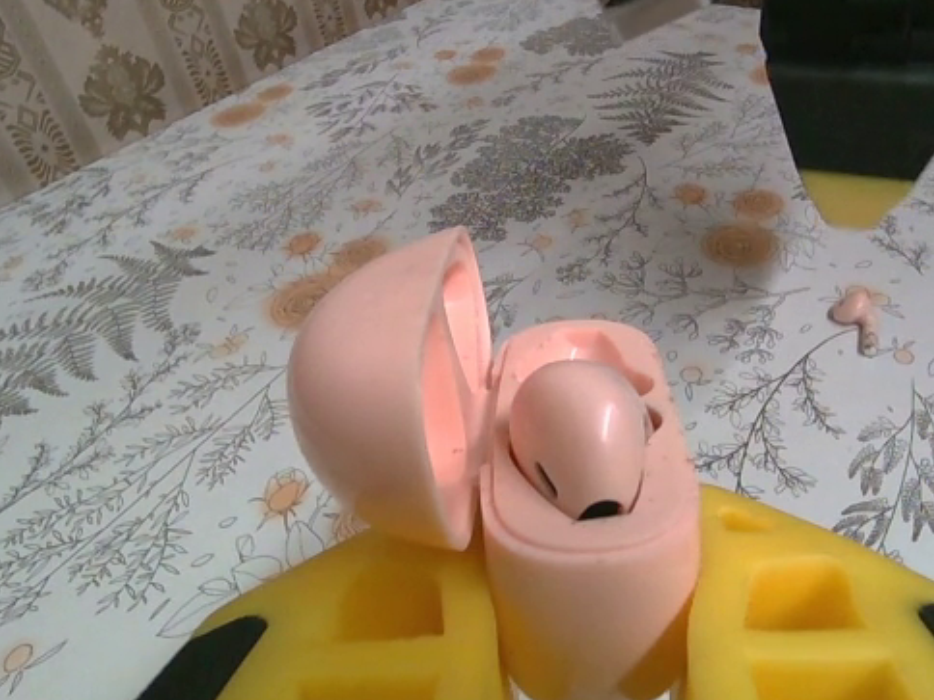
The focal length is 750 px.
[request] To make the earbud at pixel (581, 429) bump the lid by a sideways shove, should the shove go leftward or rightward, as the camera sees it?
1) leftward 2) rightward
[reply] 1) leftward
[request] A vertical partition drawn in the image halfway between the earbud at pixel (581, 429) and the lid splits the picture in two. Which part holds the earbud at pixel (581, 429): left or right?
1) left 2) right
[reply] 2) right
